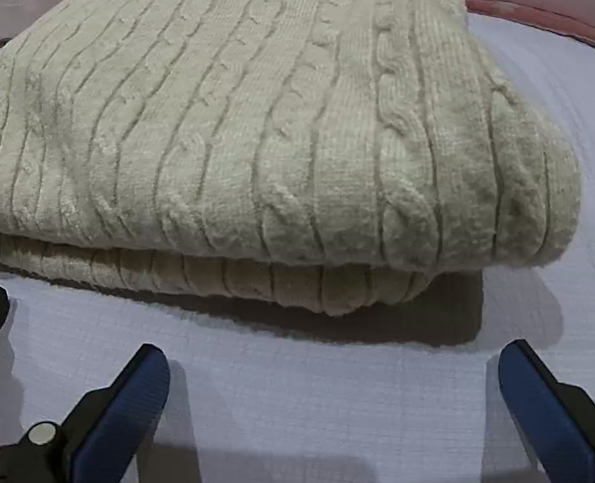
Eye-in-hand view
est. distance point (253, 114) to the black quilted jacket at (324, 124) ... no black quilted jacket visible
distance camera to the sweater at (245, 126) ... 0.094 meters
